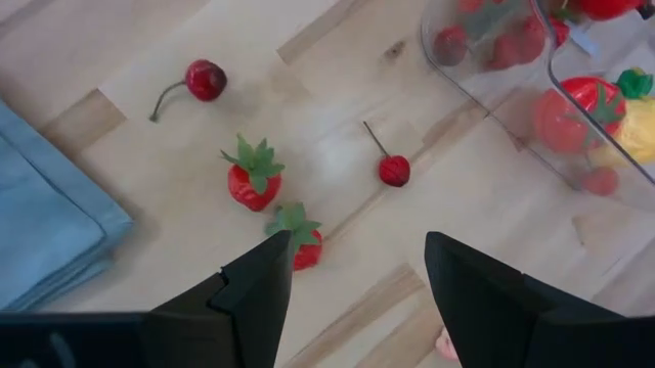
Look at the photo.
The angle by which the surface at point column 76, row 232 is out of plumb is 80 deg.
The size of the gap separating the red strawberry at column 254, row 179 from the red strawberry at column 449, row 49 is 135 mm.
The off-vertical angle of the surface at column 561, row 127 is 9 deg.
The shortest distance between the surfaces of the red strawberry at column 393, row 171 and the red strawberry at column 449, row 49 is 69 mm.
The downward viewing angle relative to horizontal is 73 deg.
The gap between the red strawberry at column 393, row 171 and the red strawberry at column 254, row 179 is 68 mm.
